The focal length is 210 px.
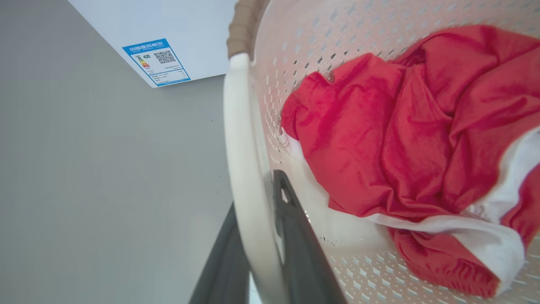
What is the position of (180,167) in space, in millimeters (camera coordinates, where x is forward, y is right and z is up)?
(305, -131, -10)

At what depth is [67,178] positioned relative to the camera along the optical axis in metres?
0.32

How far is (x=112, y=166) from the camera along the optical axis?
32.4 cm

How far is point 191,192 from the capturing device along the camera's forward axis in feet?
0.98

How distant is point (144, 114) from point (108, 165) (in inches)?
3.88

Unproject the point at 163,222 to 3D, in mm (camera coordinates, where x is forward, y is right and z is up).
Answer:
(320, -165, -95)

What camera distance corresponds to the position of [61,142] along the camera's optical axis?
0.32 metres

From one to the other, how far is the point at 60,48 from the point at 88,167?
21.1cm

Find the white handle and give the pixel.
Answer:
(240, 139)

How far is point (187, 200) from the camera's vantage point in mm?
308

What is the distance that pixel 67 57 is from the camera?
0.33 metres

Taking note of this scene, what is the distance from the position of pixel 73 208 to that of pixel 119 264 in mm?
114

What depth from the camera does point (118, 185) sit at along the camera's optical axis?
0.32 metres

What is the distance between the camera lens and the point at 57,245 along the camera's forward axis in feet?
1.01

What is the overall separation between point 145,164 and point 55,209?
0.520 ft
